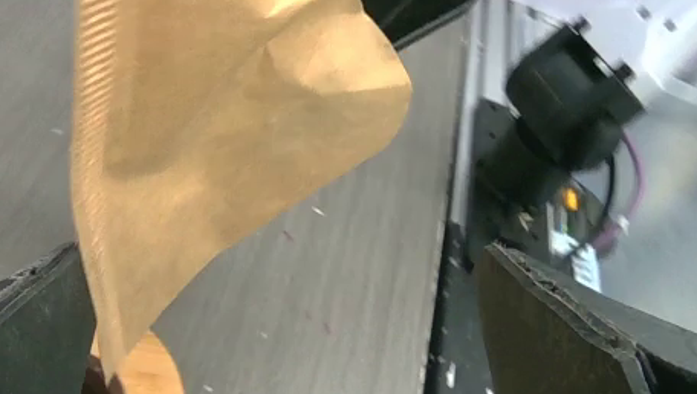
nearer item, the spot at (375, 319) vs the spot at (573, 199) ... spot at (375, 319)
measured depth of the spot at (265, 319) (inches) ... 17
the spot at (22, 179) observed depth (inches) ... 16
